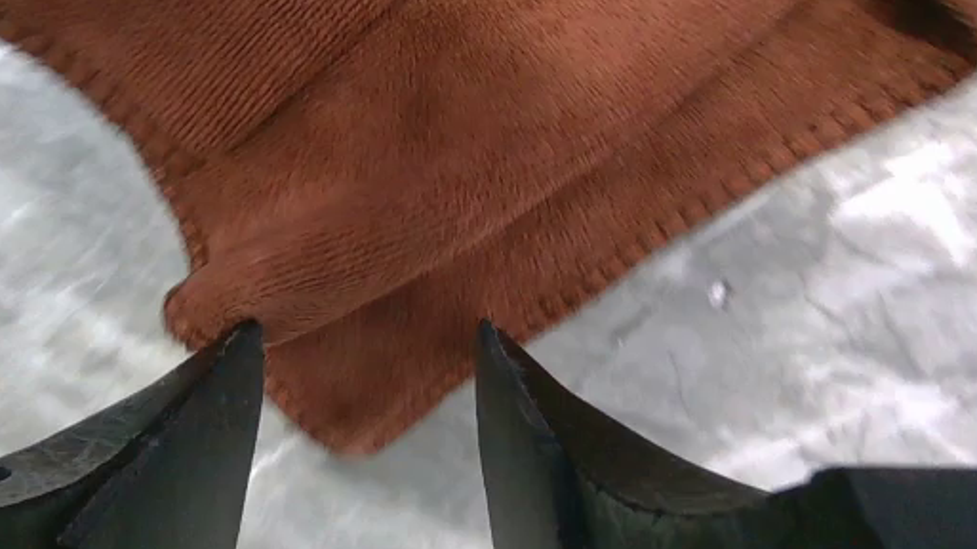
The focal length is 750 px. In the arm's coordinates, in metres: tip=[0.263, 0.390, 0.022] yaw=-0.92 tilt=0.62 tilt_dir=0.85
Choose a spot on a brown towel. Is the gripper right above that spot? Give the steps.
Brown towel: pixel (435, 56)
Where the gripper would land: (372, 330)
Offset right in the picture ≈ 0.013 m
Offset up in the picture ≈ 0.055 m
Picture right, in the arm's axes = (cos(yaw), sin(yaw)) = (cos(-0.92), sin(-0.92)) = (0.606, -0.796)
Picture up, in the arm's axes = (-sin(yaw), cos(yaw)) = (0.796, 0.606)
Move = offset right * picture right + offset up * picture up = 0.013 * (0.606, -0.796) + 0.055 * (0.796, 0.606) = (0.052, 0.023) m
Target = tip + move = (0.263, 0.390) + (0.052, 0.023) = (0.315, 0.413) m
Distance to move = sqrt(0.052^2 + 0.023^2) = 0.057 m
Lined up (within 0.02 m)? 0.057 >= 0.02, so no
